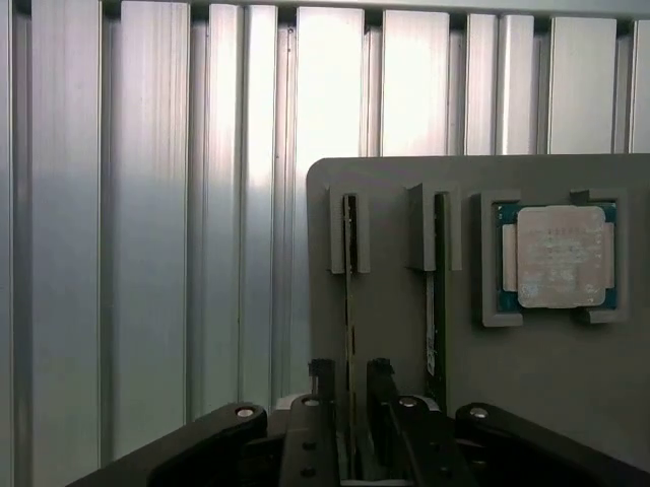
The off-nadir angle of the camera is 2 deg.
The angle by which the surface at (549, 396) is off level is 1 deg.
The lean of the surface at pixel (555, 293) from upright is 88 deg.
